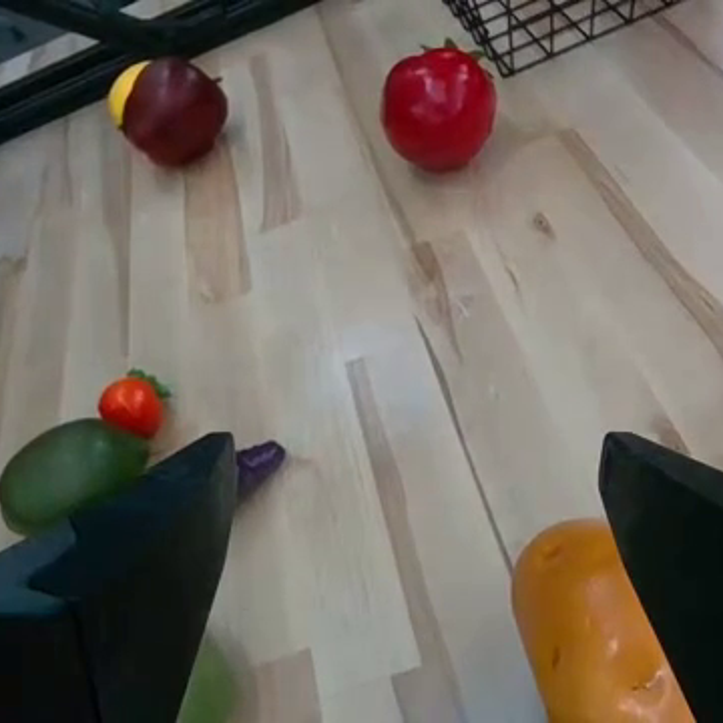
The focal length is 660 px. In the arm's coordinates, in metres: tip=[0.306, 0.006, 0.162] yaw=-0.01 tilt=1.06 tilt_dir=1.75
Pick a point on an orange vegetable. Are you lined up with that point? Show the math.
Orange vegetable: at (605, 679)
Going straight down, the gripper lands at: (538, 652)
Error right in the picture ≈ 0.019 m
Error up in the picture ≈ -0.011 m
Picture right, in the arm's axes = (cos(yaw), sin(yaw)) = (cos(-0.01), sin(-0.01)) = (1.000, -0.010)
Picture up, in the arm's axes = (-sin(yaw), cos(yaw)) = (0.010, 1.000)
Move = error right × picture right + error up × picture up = 0.019 × (1.000, -0.010) + (-0.011) × (0.010, 1.000) = (0.019, -0.011) m
Goal = tip + move = (0.306, 0.006) + (0.019, -0.011) = (0.325, -0.005) m
Length of the move = √(0.019² + (-0.011)²) = 0.022 m
Lined up (within 0.02 m)? 0.022 ≥ 0.02, so no
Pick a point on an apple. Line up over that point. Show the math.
Apple: at (167, 103)
Going straight down, the gripper lands at: (538, 652)
Error right in the picture ≈ -0.200 m
Error up in the picture ≈ 0.377 m
Picture right, in the arm's axes = (cos(yaw), sin(yaw)) = (cos(-0.01), sin(-0.01)) = (1.000, -0.010)
Picture up, in the arm's axes = (-sin(yaw), cos(yaw)) = (0.010, 1.000)
Move = error right × picture right + error up × picture up = -0.200 × (1.000, -0.010) + 0.377 × (0.010, 1.000) = (-0.196, 0.379) m
Goal = tip + move = (0.306, 0.006) + (-0.196, 0.379) = (0.110, 0.385) m
Length of the move = √((-0.196)² + 0.379²) = 0.427 m
Lined up before the move (within 0.02 m)? 0.427 ≥ 0.02, so no
